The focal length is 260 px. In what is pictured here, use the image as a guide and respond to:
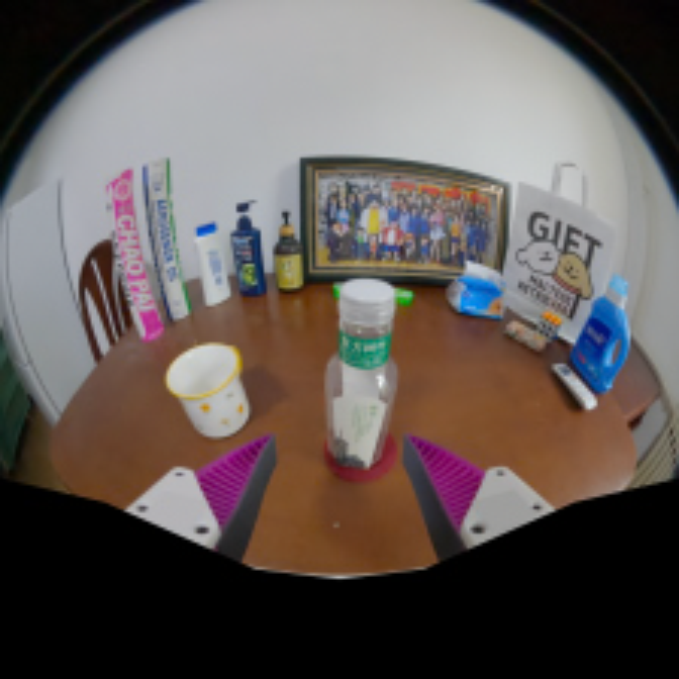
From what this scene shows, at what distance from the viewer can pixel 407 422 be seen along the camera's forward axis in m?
0.334

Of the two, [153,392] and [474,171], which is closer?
[153,392]

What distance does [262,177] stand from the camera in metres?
0.621

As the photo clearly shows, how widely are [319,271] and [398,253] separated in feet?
0.716

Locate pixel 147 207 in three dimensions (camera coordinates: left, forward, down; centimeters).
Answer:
(41.1, 38.9, -27.6)

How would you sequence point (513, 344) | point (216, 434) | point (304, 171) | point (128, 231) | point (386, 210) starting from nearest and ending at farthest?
point (216, 434)
point (128, 231)
point (513, 344)
point (304, 171)
point (386, 210)

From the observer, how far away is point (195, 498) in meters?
0.072

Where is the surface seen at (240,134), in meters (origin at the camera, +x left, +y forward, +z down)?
(0.283, 0.535, -0.573)

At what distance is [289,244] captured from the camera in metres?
0.588

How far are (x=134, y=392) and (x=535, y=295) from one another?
2.942 ft

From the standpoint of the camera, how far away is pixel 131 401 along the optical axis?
33.3cm

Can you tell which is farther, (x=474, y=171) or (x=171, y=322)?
(x=474, y=171)

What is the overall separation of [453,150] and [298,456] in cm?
83.0

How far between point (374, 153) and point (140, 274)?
25.58 inches

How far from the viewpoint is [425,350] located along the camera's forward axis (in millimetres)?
465

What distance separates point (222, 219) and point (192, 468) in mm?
689

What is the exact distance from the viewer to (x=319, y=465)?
0.283 metres

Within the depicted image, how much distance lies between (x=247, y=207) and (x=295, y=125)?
292mm

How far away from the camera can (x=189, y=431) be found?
305 mm

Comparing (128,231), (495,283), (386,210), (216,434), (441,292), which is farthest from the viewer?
(441,292)

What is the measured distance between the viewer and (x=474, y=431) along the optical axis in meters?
0.312

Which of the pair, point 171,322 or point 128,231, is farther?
point 171,322

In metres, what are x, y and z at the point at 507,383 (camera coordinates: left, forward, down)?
(-0.287, 0.386, 0.078)
